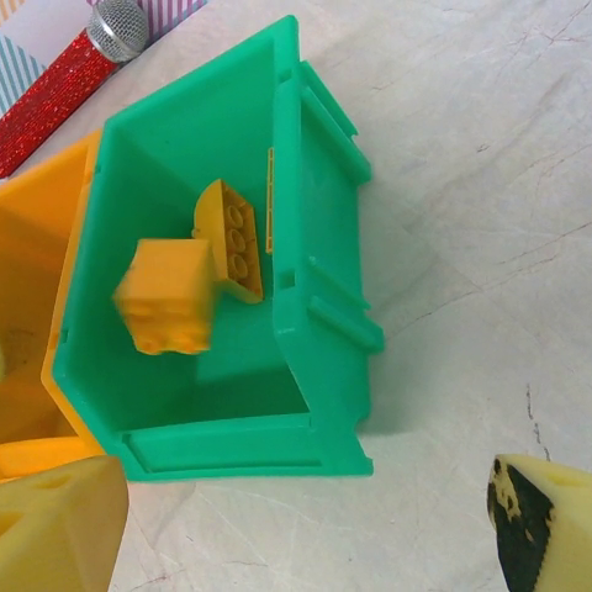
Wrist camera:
What movement along the gripper's own three axes takes its tips to the green container near x=317, y=310, in centimeters?

right 0.4; up 0.1; forward 6.9

